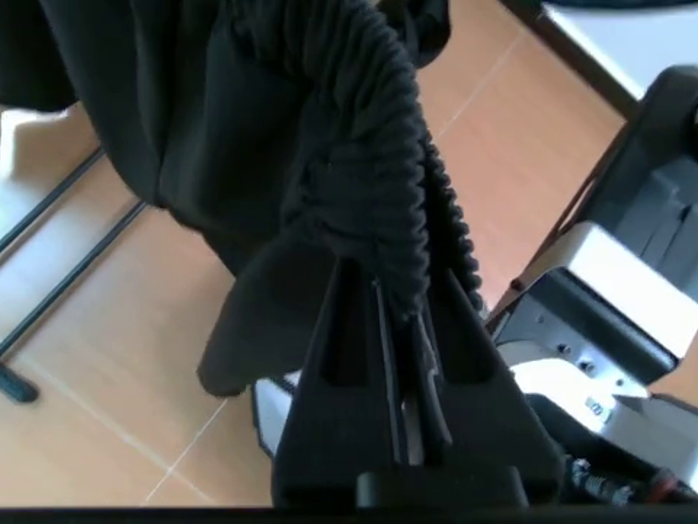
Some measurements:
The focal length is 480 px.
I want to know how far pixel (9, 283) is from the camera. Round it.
Its depth is about 110 centimetres.
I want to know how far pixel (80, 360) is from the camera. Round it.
Its depth is about 111 centimetres.
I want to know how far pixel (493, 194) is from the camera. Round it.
Its depth is about 142 centimetres.
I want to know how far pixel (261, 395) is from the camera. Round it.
Its depth is about 93 centimetres.
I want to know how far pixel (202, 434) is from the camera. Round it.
Its depth is about 114 centimetres.
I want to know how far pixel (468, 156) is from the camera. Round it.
Its depth is about 142 centimetres.
